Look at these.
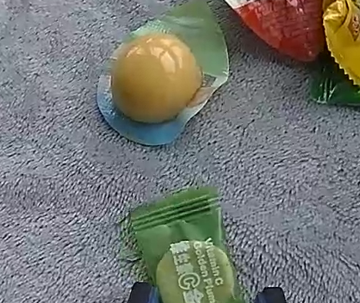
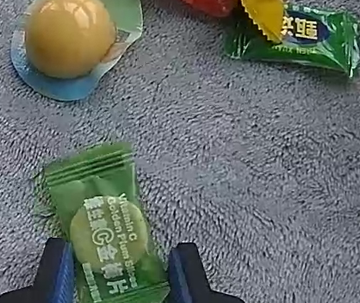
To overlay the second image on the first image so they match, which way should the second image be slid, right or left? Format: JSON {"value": "right"}
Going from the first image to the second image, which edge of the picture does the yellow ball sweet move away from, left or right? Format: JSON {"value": "right"}
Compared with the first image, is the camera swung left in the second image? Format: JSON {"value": "no"}
